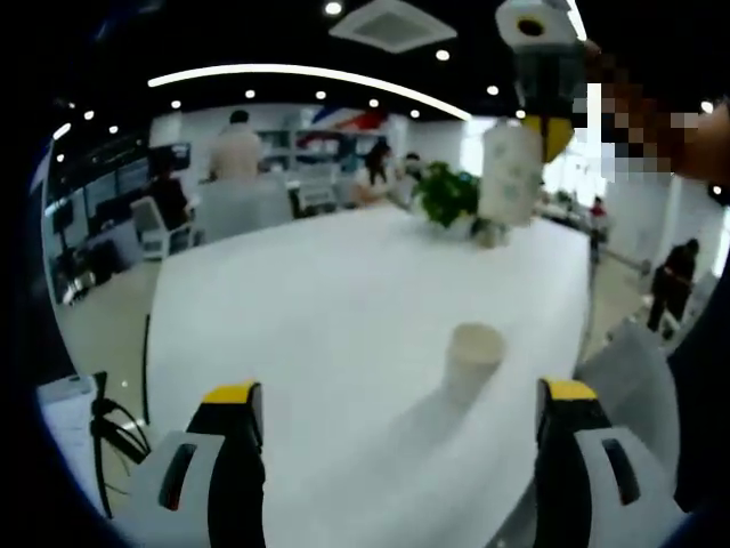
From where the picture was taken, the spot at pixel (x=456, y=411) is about 12 inches away.
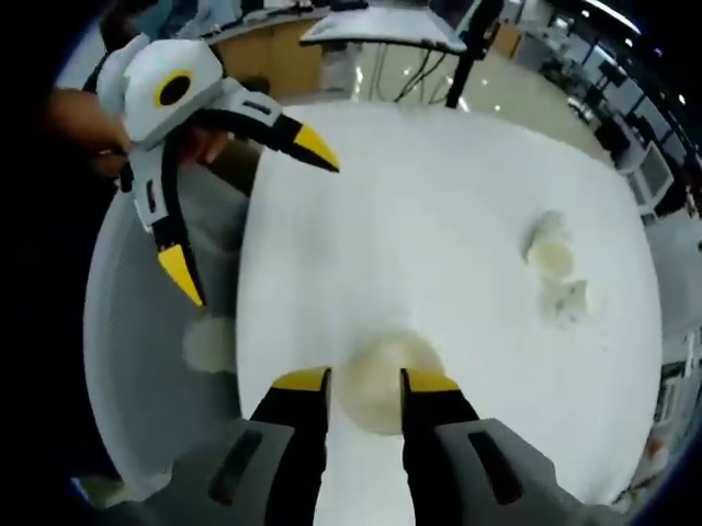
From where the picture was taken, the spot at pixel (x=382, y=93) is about 60 inches away.
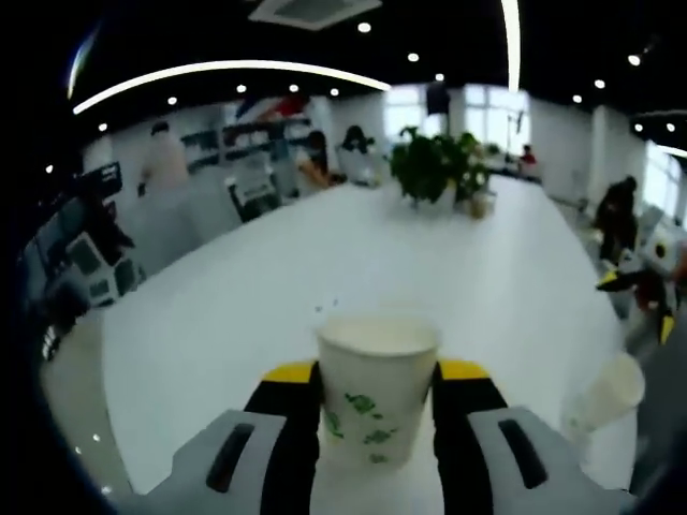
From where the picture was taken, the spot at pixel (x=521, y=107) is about 130 inches away.
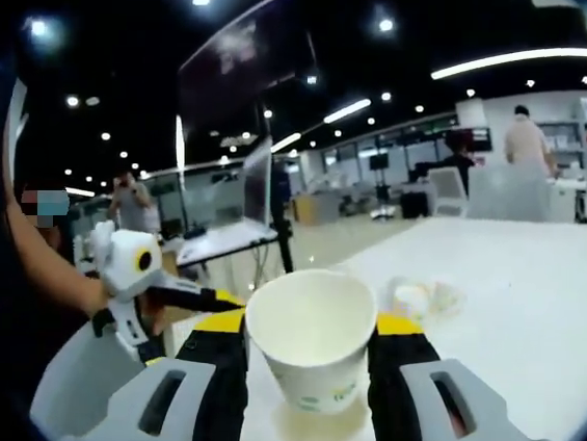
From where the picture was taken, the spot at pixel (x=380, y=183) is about 207 inches away.
